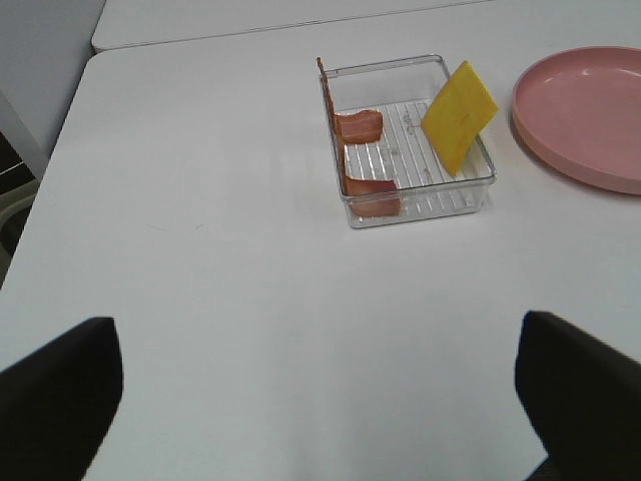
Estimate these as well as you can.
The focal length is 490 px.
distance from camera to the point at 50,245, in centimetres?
47.5 cm.
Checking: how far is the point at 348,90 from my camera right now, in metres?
0.553 m.
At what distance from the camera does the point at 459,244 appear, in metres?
0.435 m.
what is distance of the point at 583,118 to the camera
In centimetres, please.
51.8 cm.
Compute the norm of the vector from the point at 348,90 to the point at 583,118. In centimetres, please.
24.8 cm.
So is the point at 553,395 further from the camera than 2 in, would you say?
Yep.
